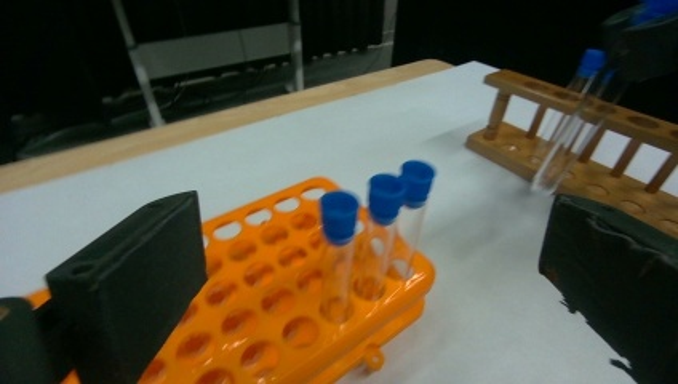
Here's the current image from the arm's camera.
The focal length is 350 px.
To reach the wooden tube rack located at x=504, y=143, which is stationary, would the blue cap located at x=387, y=188 move closer to the camera or farther from the camera?
A. closer
B. farther
B

With the blue cap located at x=387, y=188 as the goal, is the required motion of the wooden tube rack located at x=504, y=143 to the left or to the right in the image?
A. right
B. left
B

which direction in depth does the wooden tube rack located at x=504, y=143 travel to get to the orange rack located at x=253, y=335: farther from the camera or closer to it?
A. closer
B. farther
A

